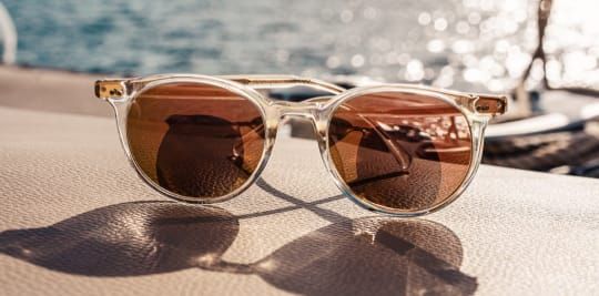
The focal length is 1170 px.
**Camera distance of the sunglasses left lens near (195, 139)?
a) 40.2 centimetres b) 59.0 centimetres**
a

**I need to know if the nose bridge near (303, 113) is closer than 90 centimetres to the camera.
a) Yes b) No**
a

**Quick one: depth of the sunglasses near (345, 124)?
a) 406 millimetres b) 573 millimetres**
a

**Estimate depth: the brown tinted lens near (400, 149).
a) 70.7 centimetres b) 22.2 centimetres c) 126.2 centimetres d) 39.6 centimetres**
d

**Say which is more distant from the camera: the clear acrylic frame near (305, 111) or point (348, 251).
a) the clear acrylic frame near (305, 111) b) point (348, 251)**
a

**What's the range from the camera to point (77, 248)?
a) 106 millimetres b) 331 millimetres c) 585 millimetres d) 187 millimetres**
b

